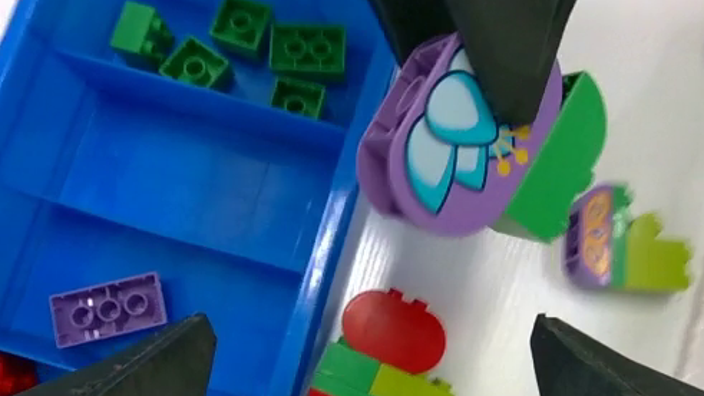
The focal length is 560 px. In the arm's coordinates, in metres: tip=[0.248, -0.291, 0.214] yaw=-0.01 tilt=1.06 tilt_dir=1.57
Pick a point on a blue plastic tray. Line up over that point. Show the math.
Blue plastic tray: pixel (98, 170)
Spot straight below the gripper: (386, 349)
Error right in the picture ≈ -0.186 m
Error up in the picture ≈ 0.115 m
Picture right, in the arm's axes = (cos(yaw), sin(yaw)) = (cos(-0.01), sin(-0.01)) = (1.000, -0.010)
Picture up, in the arm's axes = (-sin(yaw), cos(yaw)) = (0.010, 1.000)
Move = error right · picture right + error up · picture up = -0.186 · (1.000, -0.010) + 0.115 · (0.010, 1.000) = (-0.185, 0.117) m
Target = tip + move = (0.248, -0.291) + (-0.185, 0.117) = (0.063, -0.174) m
Length of the move = √((-0.185)² + 0.117²) = 0.219 m
Lined up before moving (within 0.02 m)? 0.219 ≥ 0.02, so no
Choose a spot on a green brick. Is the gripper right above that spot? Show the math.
Green brick: pixel (301, 50)
Spot straight below the gripper: (386, 349)
Error right in the picture ≈ -0.054 m
Error up in the picture ≈ 0.189 m
Picture right, in the arm's axes = (cos(yaw), sin(yaw)) = (cos(-0.01), sin(-0.01)) = (1.000, -0.010)
Picture up, in the arm's axes = (-sin(yaw), cos(yaw)) = (0.010, 1.000)
Move = error right · picture right + error up · picture up = -0.054 · (1.000, -0.010) + 0.189 · (0.010, 1.000) = (-0.052, 0.190) m
Target = tip + move = (0.248, -0.291) + (-0.052, 0.190) = (0.196, -0.101) m
Length of the move = √((-0.052)² + 0.190²) = 0.197 m
Lined up (within 0.02 m)? 0.197 ≥ 0.02, so no
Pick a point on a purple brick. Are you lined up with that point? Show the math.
Purple brick: pixel (105, 310)
Spot straight below the gripper: (386, 349)
Error right in the picture ≈ -0.166 m
Error up in the picture ≈ 0.023 m
Picture right, in the arm's axes = (cos(yaw), sin(yaw)) = (cos(-0.01), sin(-0.01)) = (1.000, -0.010)
Picture up, in the arm's axes = (-sin(yaw), cos(yaw)) = (0.010, 1.000)
Move = error right · picture right + error up · picture up = -0.166 · (1.000, -0.010) + 0.023 · (0.010, 1.000) = (-0.166, 0.025) m
Target = tip + move = (0.248, -0.291) + (-0.166, 0.025) = (0.082, -0.266) m
Length of the move = √((-0.166)² + 0.025²) = 0.168 m
Lined up (within 0.02 m)? 0.168 ≥ 0.02, so no
